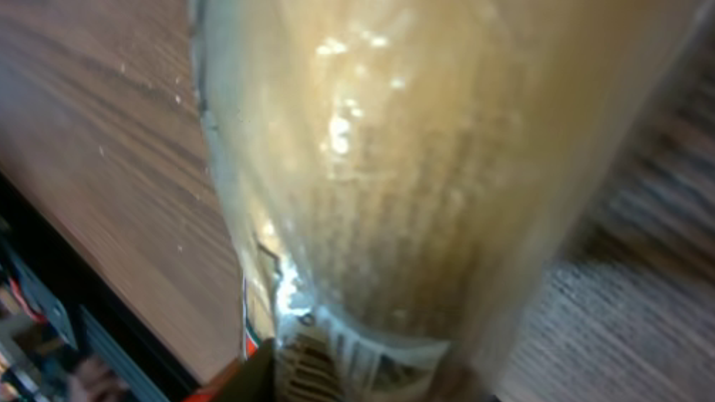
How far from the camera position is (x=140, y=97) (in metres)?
0.17

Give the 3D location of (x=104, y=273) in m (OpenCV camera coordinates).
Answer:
(-0.171, 0.049, 0.310)

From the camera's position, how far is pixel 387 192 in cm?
7.3

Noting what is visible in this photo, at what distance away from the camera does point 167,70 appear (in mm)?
156

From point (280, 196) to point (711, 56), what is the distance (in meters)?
0.07

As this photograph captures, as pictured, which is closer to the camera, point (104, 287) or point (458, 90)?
point (458, 90)

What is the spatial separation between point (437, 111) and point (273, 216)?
34 mm

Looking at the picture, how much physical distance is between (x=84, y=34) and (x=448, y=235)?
6.95 inches

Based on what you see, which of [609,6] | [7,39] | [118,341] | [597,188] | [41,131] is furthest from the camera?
[118,341]

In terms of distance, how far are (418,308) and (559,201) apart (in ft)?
0.11

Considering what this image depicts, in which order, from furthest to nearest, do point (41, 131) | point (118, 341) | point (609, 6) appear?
point (118, 341)
point (41, 131)
point (609, 6)

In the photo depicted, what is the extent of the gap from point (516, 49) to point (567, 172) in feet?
0.08

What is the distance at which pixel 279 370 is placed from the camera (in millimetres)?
79

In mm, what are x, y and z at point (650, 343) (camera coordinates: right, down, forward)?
(61, 30, 96)

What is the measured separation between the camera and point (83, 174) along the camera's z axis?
0.818 ft

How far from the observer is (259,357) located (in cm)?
8.2

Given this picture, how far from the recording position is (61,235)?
33.1 centimetres

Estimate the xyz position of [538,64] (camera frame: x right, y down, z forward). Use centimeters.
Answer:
(2.7, -2.0, 6.9)

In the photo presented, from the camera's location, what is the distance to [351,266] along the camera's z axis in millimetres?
75

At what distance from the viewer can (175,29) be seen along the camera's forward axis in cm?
14.3

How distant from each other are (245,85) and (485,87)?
0.04 m

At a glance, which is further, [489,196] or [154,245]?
[154,245]

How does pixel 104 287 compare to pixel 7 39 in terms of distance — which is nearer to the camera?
pixel 7 39
